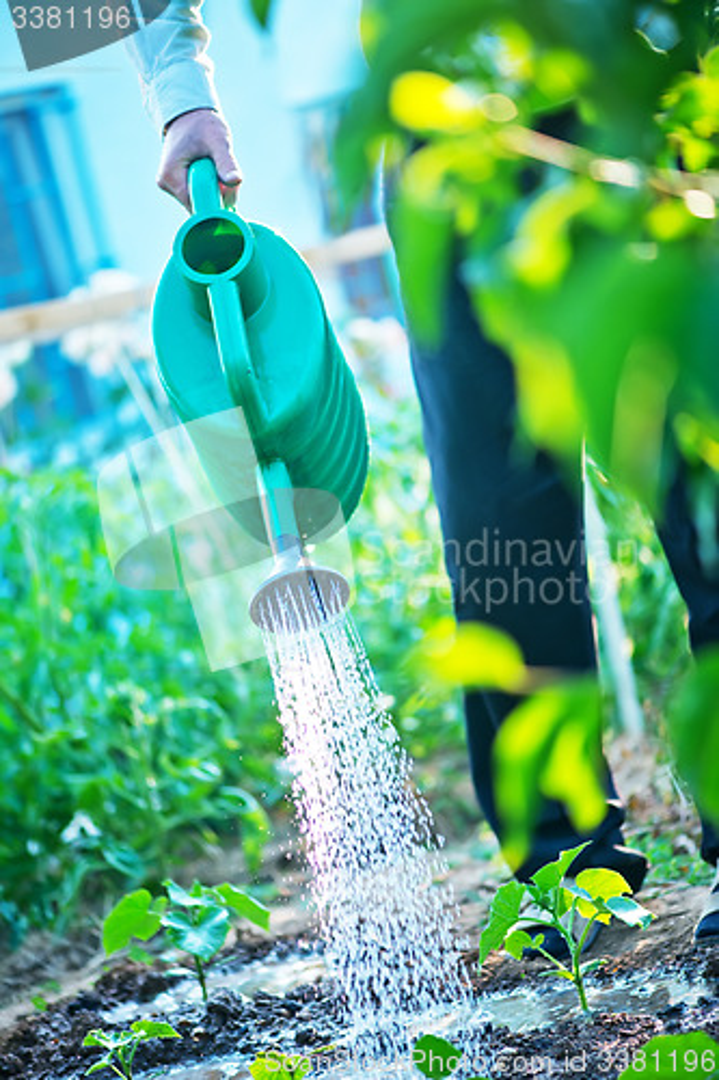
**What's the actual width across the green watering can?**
That'd be about 0.6 feet.

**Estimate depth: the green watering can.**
Approximately 6.4 feet.

